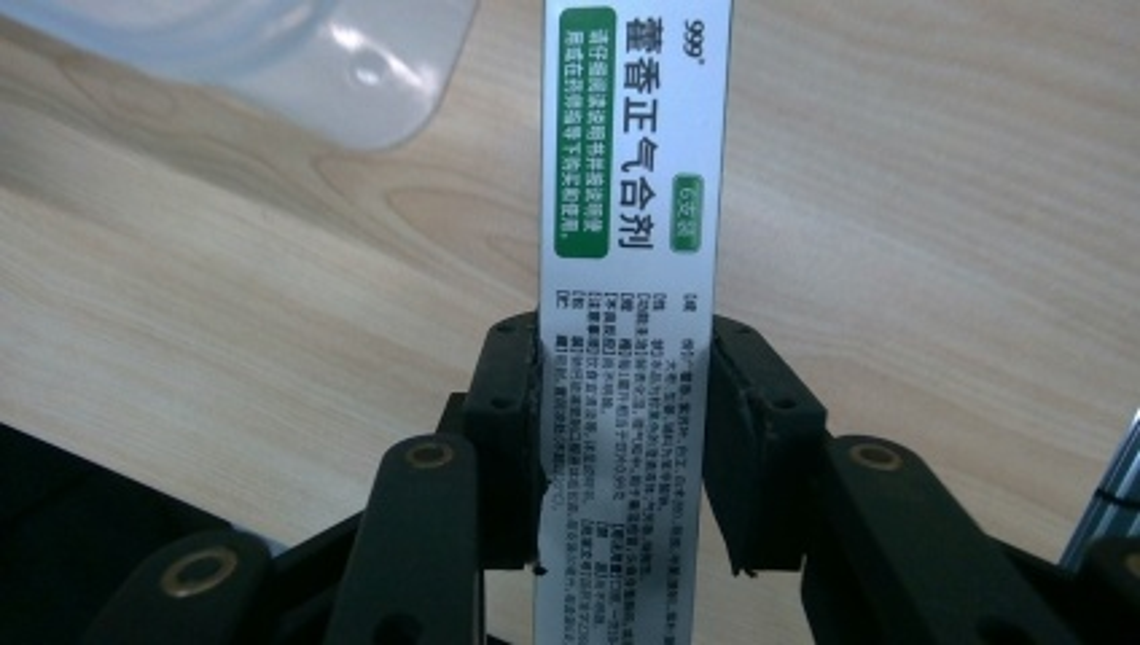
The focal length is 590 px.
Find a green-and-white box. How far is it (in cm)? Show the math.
Location: (635, 60)
Endpoints: (542, 320), (712, 322)
Size in pixels = √((712 − 542)² + (322 − 320)²) = 170 px
True size ≈ 2.7 cm
Distance = focal length × true size / size in pixels = 590 × 2.7 / 170 = 9.4 cm
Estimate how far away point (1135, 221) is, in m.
0.195
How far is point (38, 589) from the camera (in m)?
0.248
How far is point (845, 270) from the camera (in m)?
0.200
